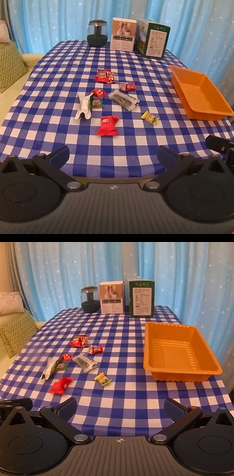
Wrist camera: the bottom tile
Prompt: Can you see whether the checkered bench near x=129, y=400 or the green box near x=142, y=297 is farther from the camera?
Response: the green box

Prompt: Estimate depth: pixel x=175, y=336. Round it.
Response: 0.49 m

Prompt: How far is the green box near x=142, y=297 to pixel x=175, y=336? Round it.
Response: 0.27 m

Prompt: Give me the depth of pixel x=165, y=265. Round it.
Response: 0.69 m

